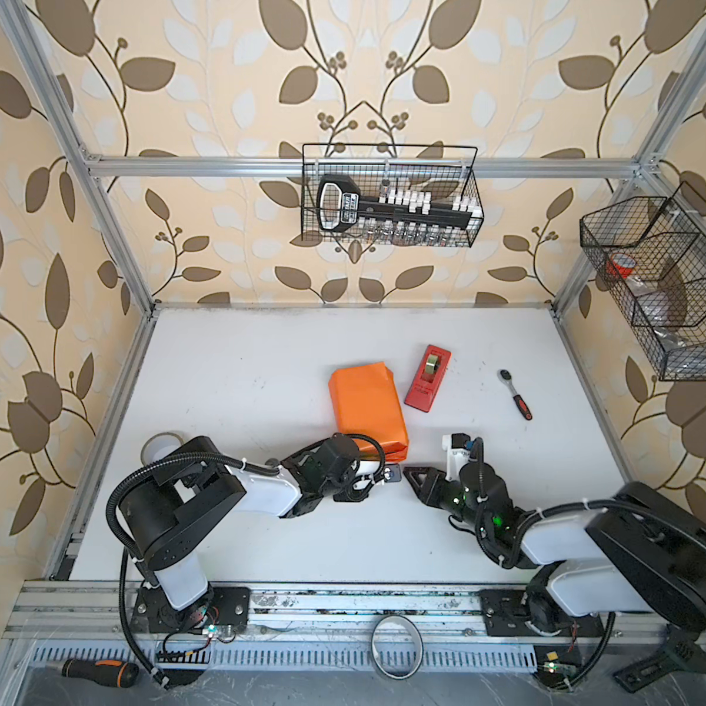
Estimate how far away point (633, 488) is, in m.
0.505
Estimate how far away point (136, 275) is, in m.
1.174
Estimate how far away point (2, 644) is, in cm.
73.2
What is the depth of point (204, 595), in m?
0.649
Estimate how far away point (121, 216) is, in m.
1.051
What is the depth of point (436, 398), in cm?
104.0
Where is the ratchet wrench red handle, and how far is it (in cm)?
(505, 375), 106.1 cm
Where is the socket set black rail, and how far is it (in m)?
(398, 215), 0.860 m
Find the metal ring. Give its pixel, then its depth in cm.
(396, 642), 72.9 cm
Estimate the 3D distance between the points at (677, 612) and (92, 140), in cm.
120.0
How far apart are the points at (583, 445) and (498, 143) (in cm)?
67.5
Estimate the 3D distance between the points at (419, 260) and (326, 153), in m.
0.377
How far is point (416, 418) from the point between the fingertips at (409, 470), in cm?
15.9
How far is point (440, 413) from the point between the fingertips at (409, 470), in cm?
18.4
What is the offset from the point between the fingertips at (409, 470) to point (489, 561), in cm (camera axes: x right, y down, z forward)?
8.6, 8.4, -21.0
